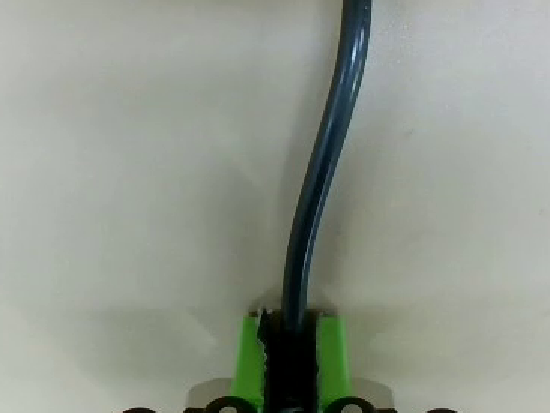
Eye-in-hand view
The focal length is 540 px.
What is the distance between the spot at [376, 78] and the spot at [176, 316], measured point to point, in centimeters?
Approximately 9 cm
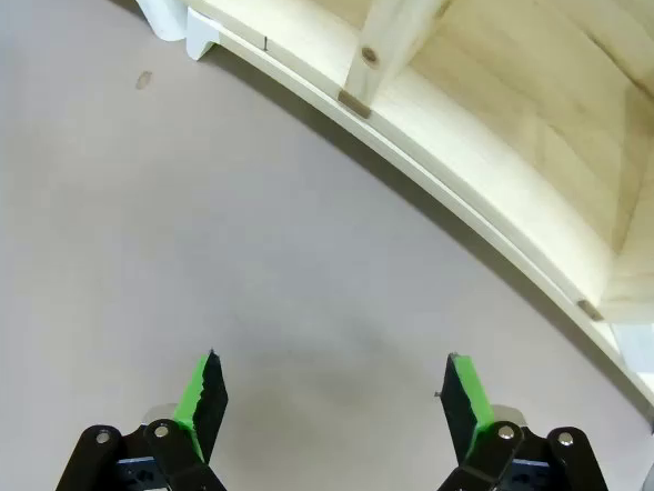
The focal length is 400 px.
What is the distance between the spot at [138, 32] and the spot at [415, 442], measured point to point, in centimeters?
Approximately 37 cm
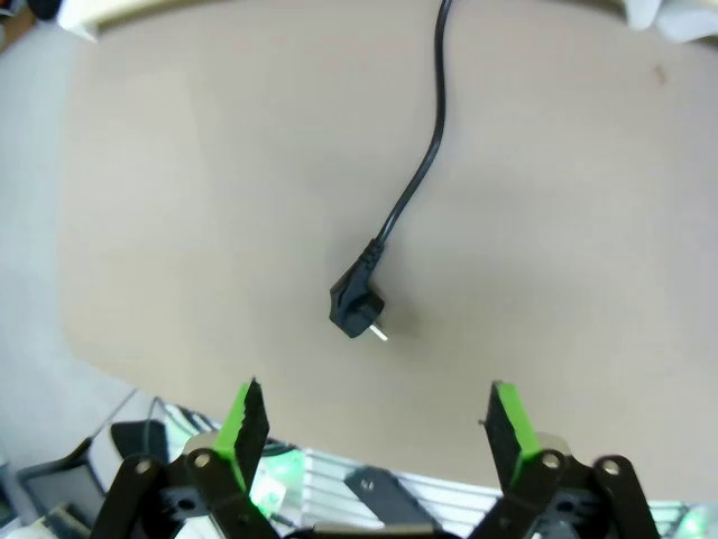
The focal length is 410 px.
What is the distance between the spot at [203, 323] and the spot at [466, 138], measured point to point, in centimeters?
Approximately 28 cm
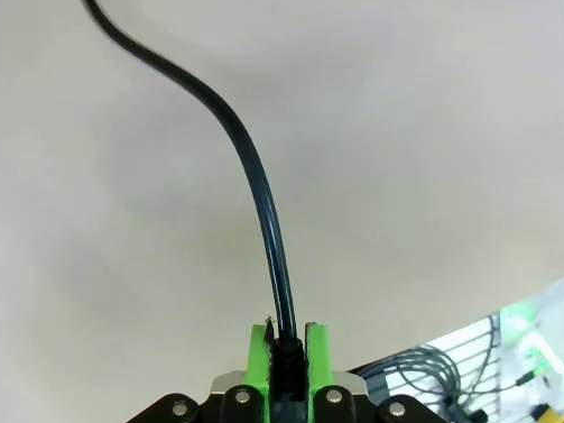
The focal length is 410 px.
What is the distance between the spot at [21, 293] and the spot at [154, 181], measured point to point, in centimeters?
Approximately 15 cm
